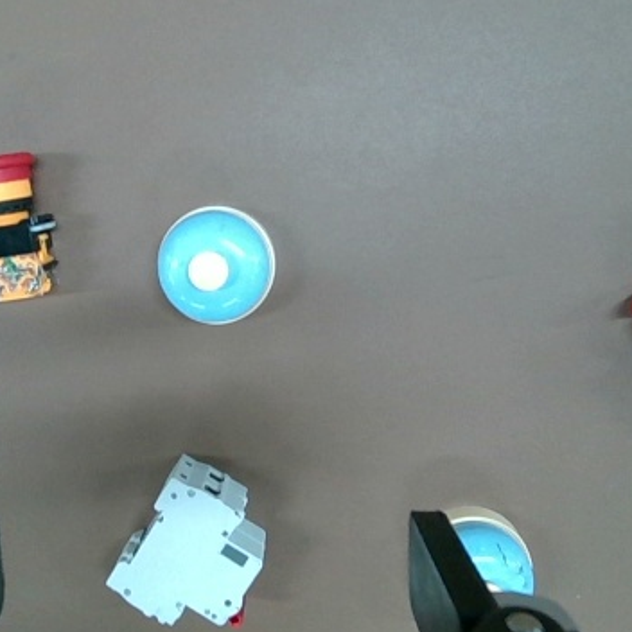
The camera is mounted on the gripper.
Q1. How wide should I open the fingers to get around the white breaker located at (196, 561), in inches? Digits only.
A1. 2.4

